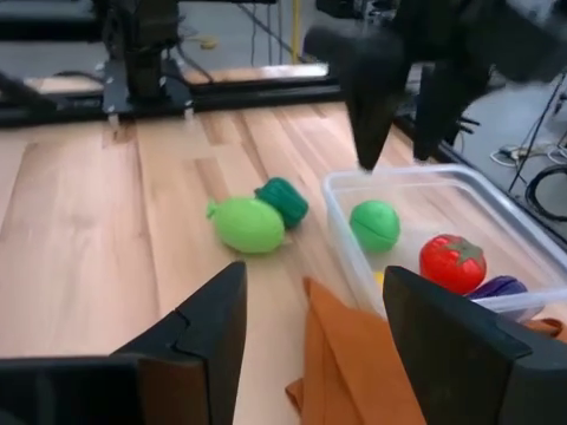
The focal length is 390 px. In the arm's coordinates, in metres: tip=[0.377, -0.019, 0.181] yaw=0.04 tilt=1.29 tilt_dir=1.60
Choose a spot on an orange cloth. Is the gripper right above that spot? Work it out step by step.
Orange cloth: pixel (353, 391)
Going straight down, the gripper lands: below the picture
Offset right in the picture ~ 0.042 m
Offset up in the picture ~ 0.045 m
Picture right, in the arm's axes = (cos(yaw), sin(yaw)) = (cos(0.04), sin(0.04)) = (0.999, 0.040)
Picture up, in the arm's axes = (-sin(yaw), cos(yaw)) = (-0.040, 0.999)
Move = offset right * picture right + offset up * picture up = 0.042 * (0.999, 0.040) + 0.045 * (-0.040, 0.999) = (0.040, 0.047) m
Target = tip + move = (0.377, -0.019) + (0.040, 0.047) = (0.417, 0.028) m
Length of the move = sqrt(0.040**2 + 0.047**2) = 0.062 m
Lined up (within 0.02 m)? 0.062 >= 0.02, so no
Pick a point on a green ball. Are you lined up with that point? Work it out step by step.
Green ball: pixel (375, 220)
Going straight down, the gripper lands: below the picture
Offset right in the picture ~ 0.085 m
Offset up in the picture ~ 0.205 m
Picture right, in the arm's axes = (cos(yaw), sin(yaw)) = (cos(0.04), sin(0.04)) = (0.999, 0.040)
Picture up, in the arm's axes = (-sin(yaw), cos(yaw)) = (-0.040, 0.999)
Move = offset right * picture right + offset up * picture up = 0.085 * (0.999, 0.040) + 0.205 * (-0.040, 0.999) = (0.077, 0.208) m
Target = tip + move = (0.377, -0.019) + (0.077, 0.208) = (0.454, 0.189) m
Length of the move = sqrt(0.077**2 + 0.208**2) = 0.222 m
Lined up (within 0.02 m)? 0.222 >= 0.02, so no
